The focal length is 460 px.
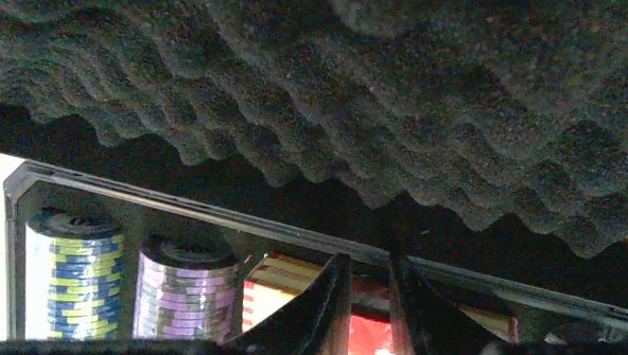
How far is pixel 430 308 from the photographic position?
91 mm

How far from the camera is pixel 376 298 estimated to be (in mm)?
149

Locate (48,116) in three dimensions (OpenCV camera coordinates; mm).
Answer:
(-94, -21, 177)

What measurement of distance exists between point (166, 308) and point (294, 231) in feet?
0.179

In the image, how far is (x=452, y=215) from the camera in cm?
13.9

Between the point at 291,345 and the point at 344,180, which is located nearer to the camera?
the point at 291,345

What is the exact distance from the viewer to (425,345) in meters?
0.070

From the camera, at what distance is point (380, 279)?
0.154m

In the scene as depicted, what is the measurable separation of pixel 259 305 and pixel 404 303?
0.072 m

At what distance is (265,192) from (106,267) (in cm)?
7.9

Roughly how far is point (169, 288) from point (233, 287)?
0.023 metres

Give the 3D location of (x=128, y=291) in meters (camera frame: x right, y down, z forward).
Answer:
(-0.076, 0.048, 0.195)

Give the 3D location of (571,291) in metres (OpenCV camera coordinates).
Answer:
(0.079, 0.035, 0.130)

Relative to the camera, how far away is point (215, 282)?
16.9 centimetres

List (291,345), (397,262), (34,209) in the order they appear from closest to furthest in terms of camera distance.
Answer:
(291,345) → (397,262) → (34,209)

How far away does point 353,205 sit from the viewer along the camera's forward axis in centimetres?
14.9

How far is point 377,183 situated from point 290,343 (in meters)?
0.071

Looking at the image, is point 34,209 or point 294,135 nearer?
point 294,135

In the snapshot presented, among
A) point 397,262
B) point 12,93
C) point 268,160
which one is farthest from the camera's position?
point 12,93

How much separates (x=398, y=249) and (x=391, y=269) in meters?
0.022

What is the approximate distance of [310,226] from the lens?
0.509 feet

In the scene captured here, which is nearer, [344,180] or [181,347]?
[181,347]

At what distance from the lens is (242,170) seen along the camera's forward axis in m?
0.160
